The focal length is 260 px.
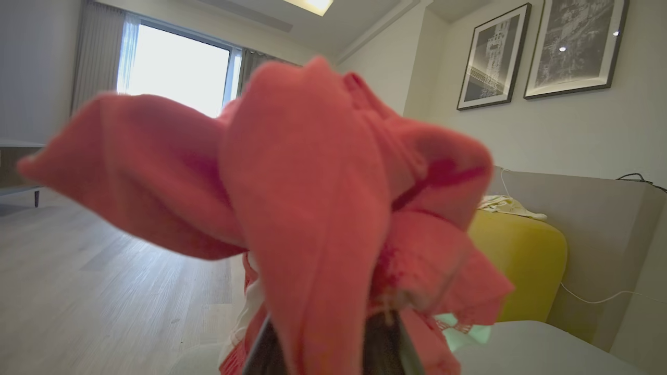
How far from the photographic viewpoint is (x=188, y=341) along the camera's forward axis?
93.8cm

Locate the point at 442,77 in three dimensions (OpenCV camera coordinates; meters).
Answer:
(1.032, -1.034, 2.416)

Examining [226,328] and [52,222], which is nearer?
[226,328]

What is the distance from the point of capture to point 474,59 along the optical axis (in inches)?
83.71

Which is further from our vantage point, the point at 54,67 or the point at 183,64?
the point at 183,64

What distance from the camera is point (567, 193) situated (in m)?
1.04

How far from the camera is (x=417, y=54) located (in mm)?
2335

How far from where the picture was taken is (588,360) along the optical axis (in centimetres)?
62.2

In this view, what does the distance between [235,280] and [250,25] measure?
3.35m

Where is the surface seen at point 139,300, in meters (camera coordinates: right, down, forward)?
(-0.846, 0.494, 1.114)

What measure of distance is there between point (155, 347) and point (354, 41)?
11.935ft

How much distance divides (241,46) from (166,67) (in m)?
0.97

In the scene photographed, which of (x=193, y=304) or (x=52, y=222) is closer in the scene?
(x=193, y=304)

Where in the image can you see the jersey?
[312, 198]

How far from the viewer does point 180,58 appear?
3.25 m

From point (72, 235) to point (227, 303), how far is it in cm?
124.2

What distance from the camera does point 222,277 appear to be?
57.78 inches

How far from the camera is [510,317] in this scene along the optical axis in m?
0.90
